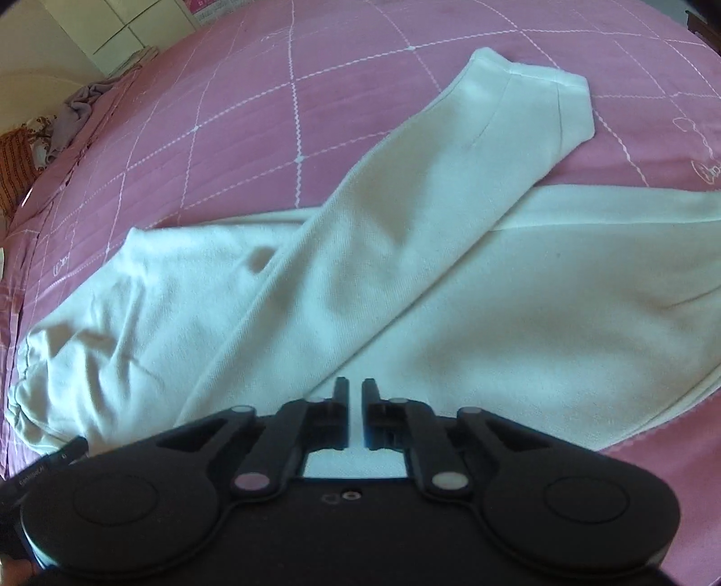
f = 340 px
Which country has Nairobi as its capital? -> Kenya
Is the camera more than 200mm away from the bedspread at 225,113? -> Yes
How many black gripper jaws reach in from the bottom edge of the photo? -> Two
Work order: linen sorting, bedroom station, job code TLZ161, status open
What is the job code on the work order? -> The job code is TLZ161.
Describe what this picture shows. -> A black two-jawed gripper is held above a pale, whitish garment spread out on a pink cover with white stitched lines.
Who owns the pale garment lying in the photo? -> Can't tell from the photo
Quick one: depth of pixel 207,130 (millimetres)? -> ~371mm
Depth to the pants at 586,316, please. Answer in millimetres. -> ~166mm
